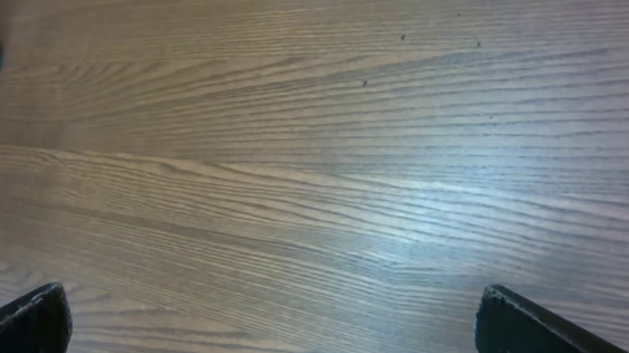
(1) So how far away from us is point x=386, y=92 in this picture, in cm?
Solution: 40.6 cm
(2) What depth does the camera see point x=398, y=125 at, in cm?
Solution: 39.9 cm
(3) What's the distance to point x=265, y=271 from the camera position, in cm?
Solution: 42.0 cm
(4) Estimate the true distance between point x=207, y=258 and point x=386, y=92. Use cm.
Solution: 25.0 cm
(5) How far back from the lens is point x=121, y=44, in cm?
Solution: 52.9 cm
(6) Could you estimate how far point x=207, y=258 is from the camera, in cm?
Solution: 44.3 cm
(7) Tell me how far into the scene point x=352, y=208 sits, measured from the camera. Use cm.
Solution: 40.2 cm
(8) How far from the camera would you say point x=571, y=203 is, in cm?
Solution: 34.8 cm
